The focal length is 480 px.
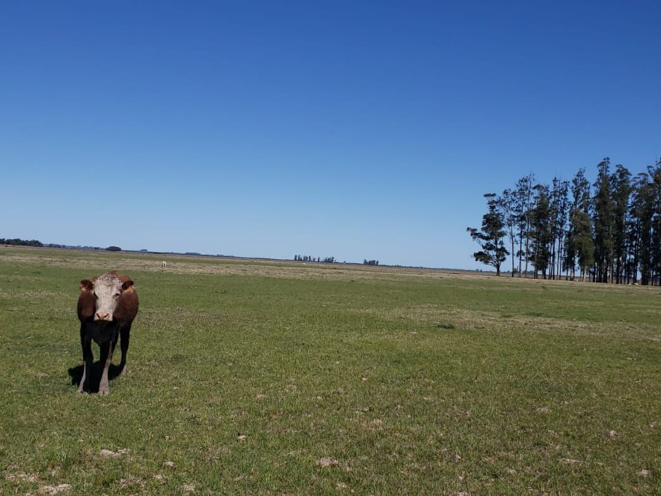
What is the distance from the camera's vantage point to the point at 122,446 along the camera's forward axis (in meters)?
7.12

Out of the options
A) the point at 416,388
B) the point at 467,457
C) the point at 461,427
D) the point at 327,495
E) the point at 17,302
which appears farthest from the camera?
the point at 17,302

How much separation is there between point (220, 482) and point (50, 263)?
66733mm

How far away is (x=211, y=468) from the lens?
6.41 m

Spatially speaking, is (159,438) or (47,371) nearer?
(159,438)

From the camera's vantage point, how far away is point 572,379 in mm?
12089

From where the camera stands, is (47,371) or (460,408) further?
(47,371)

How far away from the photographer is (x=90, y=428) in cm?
778

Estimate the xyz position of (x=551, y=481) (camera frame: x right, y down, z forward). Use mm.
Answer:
(2990, 3151, 6316)

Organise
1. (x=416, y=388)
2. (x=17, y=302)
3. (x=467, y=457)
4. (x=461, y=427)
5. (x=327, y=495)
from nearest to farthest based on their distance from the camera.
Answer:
(x=327, y=495) < (x=467, y=457) < (x=461, y=427) < (x=416, y=388) < (x=17, y=302)

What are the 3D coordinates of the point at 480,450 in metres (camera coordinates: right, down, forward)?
(2.35, 3.15, 7.34)

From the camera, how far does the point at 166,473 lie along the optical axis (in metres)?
6.25

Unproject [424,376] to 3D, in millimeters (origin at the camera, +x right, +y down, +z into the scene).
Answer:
(2431, 3290, 12139)

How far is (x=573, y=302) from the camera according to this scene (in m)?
38.5

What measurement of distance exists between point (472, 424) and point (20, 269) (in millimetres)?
51978

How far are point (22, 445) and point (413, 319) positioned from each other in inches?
752

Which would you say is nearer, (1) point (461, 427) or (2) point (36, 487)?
(2) point (36, 487)

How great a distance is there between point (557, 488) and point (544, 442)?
1.68 metres

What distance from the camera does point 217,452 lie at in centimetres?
698

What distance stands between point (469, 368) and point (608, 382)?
11.3 ft

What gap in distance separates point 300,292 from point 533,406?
29328 mm

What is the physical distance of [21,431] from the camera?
24.6ft

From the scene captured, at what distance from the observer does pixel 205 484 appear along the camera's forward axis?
6.00 m
